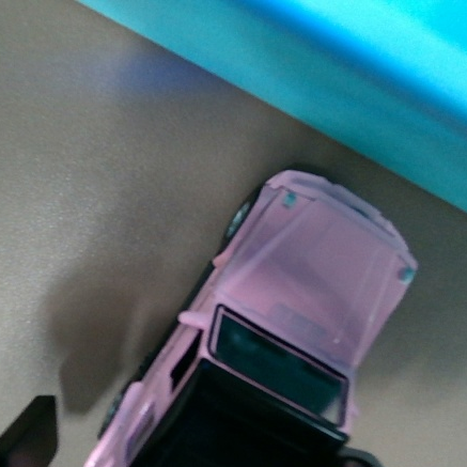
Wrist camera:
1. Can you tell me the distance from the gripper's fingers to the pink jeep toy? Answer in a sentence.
The separation between the fingertips and the pink jeep toy measures 7.1 cm.
